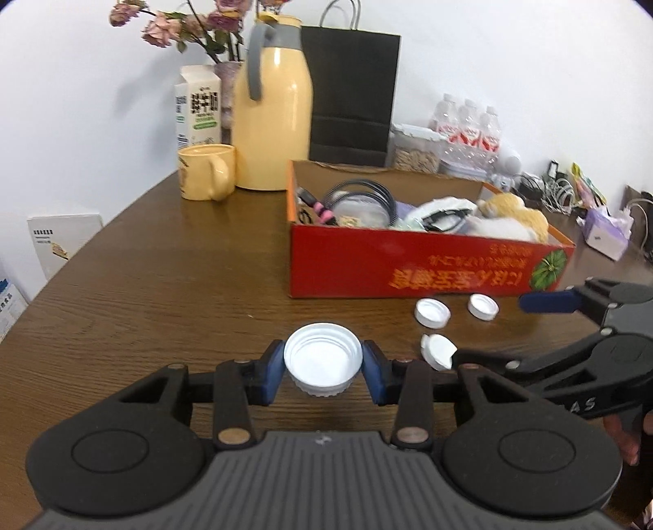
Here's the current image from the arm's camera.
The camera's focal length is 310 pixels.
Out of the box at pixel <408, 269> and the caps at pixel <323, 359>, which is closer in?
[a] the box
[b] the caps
[b] the caps
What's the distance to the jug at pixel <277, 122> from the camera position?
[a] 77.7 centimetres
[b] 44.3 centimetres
[b] 44.3 centimetres
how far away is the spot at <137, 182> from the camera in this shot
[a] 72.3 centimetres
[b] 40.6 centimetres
[a] 72.3 centimetres
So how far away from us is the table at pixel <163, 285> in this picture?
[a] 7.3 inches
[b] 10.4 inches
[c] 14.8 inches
[b] 10.4 inches
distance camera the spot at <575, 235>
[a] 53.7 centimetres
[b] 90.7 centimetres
[a] 53.7 centimetres
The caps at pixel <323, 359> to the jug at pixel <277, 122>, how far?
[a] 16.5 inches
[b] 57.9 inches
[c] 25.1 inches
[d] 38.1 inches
[a] 16.5 inches
